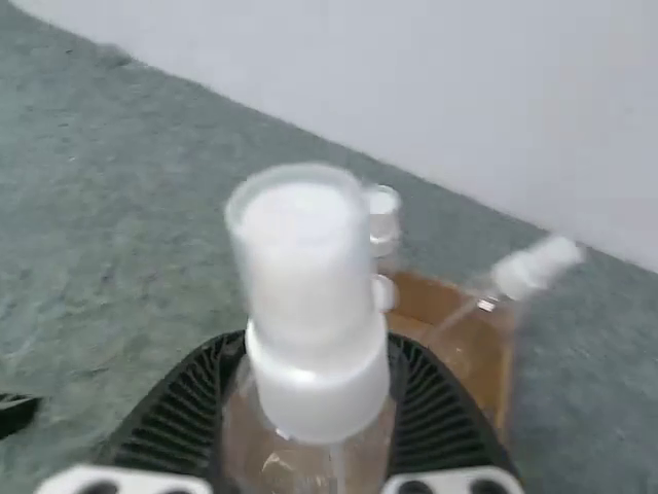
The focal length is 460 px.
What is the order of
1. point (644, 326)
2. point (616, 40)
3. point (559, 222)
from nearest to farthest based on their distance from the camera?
point (616, 40) < point (644, 326) < point (559, 222)

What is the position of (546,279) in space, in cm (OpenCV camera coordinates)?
(11.0, 1.7, 24.6)

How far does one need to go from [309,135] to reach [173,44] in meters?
0.163

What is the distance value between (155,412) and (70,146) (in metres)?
0.392

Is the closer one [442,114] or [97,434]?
[97,434]

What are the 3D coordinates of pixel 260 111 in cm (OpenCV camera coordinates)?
(-8.2, -14.2, 48.5)

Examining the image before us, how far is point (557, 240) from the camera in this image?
0.791ft

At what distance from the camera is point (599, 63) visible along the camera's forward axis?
34.3 cm

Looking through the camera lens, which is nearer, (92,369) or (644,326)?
(92,369)

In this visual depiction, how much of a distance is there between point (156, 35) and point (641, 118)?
17.49 inches

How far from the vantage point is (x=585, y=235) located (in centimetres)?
45.3

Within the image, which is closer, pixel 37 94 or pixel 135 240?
pixel 135 240

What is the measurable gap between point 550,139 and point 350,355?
14.43 inches

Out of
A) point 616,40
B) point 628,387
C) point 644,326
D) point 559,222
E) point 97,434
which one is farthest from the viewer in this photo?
point 559,222

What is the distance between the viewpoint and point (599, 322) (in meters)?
0.399

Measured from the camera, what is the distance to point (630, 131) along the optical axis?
1.213 ft

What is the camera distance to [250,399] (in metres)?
0.111

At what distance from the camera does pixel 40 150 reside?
1.304 ft

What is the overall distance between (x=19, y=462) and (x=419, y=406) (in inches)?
10.66

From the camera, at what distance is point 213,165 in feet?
1.391

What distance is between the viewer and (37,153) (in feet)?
1.297

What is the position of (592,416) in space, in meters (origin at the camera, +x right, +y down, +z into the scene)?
(0.188, 0.125, 0.345)

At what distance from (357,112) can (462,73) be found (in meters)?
0.105
